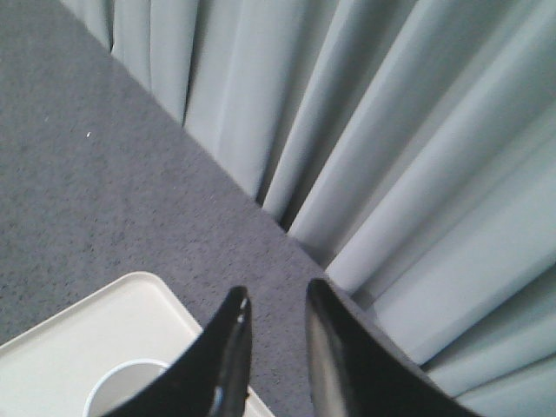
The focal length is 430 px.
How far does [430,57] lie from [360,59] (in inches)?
3.40

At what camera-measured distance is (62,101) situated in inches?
27.76

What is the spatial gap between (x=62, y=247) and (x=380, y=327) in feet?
1.445

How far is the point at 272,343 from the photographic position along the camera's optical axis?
1.769ft

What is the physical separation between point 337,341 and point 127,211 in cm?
56.7

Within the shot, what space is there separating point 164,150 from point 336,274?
0.338m

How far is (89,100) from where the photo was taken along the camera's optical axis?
2.375ft

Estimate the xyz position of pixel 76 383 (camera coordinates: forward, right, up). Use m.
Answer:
(0.444, -0.205, -0.190)

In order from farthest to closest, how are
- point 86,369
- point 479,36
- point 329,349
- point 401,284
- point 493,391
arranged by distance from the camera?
point 401,284, point 493,391, point 86,369, point 479,36, point 329,349

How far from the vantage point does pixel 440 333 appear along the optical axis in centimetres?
53.4

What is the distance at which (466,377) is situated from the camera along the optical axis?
1.760 ft

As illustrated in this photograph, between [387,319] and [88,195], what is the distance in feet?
1.501

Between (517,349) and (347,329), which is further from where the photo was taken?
(517,349)

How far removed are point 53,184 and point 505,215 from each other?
0.566 m

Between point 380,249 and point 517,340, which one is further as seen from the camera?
point 380,249

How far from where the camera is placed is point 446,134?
1.393 feet

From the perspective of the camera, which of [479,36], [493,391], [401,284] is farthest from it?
[401,284]

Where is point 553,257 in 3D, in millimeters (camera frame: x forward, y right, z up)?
(399, 257, -55)

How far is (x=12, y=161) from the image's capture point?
60.5 centimetres

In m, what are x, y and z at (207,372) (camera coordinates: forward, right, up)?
(0.072, -0.011, -0.029)

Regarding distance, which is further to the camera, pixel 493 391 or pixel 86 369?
pixel 493 391

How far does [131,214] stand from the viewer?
0.604 metres

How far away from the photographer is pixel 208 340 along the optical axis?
0.274ft
